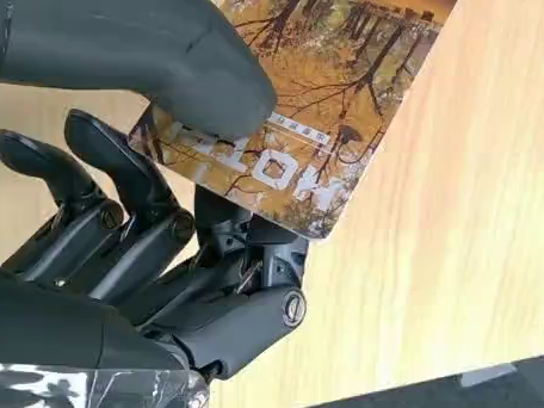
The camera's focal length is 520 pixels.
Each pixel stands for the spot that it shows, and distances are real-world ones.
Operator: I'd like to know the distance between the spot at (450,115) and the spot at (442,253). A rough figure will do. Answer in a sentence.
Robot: I'd say 8 cm.
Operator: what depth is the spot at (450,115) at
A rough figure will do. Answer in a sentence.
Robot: The depth is 27 cm.
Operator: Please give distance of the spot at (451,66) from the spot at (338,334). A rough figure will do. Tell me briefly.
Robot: 15 cm or so.
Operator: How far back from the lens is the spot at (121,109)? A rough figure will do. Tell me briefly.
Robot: About 20 cm.
